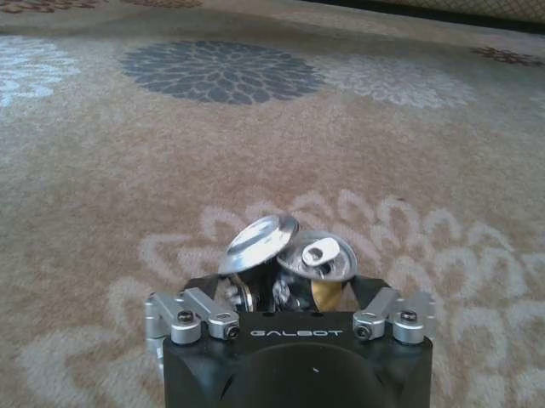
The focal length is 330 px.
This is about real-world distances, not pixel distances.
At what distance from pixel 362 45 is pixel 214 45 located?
413 millimetres

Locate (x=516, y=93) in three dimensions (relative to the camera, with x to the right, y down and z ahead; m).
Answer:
(0.512, -0.234, 0.682)

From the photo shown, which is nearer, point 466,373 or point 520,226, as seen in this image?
point 466,373

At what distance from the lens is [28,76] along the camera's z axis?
49.9 centimetres

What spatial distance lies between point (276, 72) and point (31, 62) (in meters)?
0.414

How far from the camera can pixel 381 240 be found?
0.290 m

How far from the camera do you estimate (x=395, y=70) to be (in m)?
0.722

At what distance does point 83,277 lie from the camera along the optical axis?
230mm

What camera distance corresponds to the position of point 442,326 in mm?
226

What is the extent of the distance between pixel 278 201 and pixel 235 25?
798mm

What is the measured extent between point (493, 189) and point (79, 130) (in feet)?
1.584

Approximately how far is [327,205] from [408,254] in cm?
8.5

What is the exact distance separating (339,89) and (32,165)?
474mm

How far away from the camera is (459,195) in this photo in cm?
36.1

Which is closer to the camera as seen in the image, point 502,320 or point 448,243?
point 502,320

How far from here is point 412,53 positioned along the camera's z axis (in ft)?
2.854

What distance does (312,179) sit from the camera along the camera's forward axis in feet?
1.164

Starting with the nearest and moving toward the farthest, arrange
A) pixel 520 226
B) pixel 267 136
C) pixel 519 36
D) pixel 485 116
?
pixel 520 226 < pixel 267 136 < pixel 485 116 < pixel 519 36

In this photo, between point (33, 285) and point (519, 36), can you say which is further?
point (519, 36)

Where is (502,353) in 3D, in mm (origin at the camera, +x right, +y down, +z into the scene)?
(153, 96, 215)

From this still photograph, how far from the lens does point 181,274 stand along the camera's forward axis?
0.241 m

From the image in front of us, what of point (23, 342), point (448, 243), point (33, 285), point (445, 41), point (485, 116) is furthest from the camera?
point (445, 41)

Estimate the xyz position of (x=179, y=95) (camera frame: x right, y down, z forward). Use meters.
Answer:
(-0.134, -0.166, 0.499)
